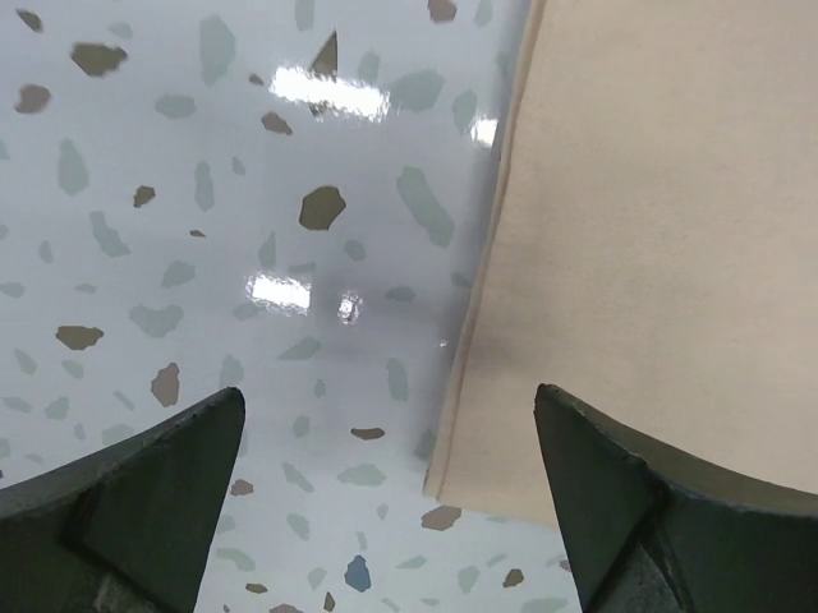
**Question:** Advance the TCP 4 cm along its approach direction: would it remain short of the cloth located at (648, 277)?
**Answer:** yes

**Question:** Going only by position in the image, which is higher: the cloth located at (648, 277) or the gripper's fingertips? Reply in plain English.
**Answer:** The cloth located at (648, 277) is higher in the image.

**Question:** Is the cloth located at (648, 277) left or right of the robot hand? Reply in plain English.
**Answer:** For the cloth located at (648, 277), it's right.

